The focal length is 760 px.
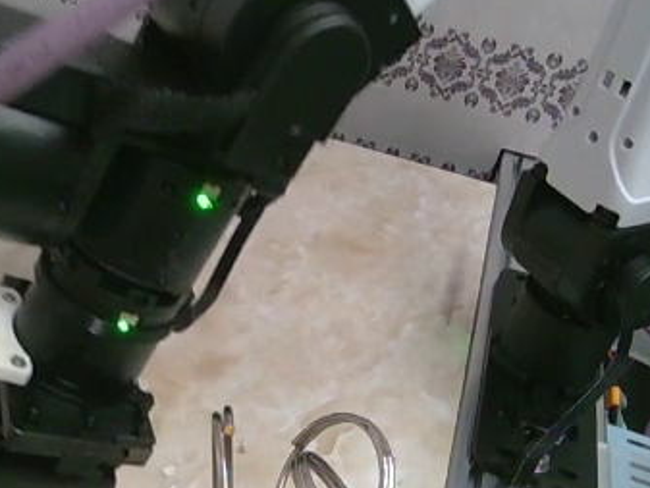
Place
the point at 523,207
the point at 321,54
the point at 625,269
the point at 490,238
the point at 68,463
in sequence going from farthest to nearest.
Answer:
the point at 490,238, the point at 523,207, the point at 625,269, the point at 68,463, the point at 321,54

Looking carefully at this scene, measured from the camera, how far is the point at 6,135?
204 mm

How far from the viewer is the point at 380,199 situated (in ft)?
2.19

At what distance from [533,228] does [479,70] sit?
340 mm

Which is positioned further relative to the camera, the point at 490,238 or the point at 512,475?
the point at 490,238

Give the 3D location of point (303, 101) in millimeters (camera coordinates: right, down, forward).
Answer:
(-7, -42, 228)

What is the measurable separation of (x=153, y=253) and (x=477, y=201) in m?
0.49

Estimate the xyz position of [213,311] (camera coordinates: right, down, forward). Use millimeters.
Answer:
(-77, 46, 512)

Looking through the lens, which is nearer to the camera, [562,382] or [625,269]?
[625,269]

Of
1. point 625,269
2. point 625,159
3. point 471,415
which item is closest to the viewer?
point 625,159

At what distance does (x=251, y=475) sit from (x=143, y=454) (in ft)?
0.44

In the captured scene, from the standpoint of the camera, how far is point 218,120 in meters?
0.22

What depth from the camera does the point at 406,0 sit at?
0.784 feet

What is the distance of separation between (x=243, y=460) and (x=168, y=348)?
0.10 metres

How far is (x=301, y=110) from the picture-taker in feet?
0.76

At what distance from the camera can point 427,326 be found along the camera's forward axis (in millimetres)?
543

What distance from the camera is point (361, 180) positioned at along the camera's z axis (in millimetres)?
691

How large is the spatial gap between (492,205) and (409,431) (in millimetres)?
292

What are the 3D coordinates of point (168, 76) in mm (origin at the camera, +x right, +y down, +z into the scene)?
(-49, -52, 234)

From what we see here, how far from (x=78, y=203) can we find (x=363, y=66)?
96mm

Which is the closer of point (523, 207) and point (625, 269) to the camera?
point (625, 269)

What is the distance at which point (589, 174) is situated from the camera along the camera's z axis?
405mm

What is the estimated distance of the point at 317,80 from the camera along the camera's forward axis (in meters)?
0.23
